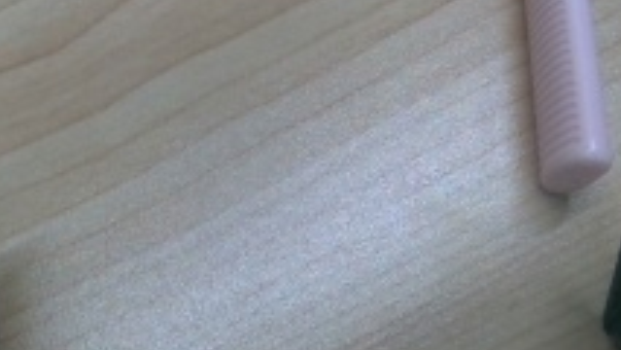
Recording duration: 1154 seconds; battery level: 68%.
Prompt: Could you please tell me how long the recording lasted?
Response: The recording lasted 1154 seconds.

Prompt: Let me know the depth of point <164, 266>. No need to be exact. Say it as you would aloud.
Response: ninety-eight millimetres

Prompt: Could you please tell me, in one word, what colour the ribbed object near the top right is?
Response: Pink

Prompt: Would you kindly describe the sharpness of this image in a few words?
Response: Soft and slightly blurry

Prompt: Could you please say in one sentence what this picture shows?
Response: The picture shows a pale surface with wood grain, the end of a pink ribbed object at the upper right, and part of a dark object at the right edge.

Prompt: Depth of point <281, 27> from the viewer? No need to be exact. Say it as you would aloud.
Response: one hundred twenty-two millimetres

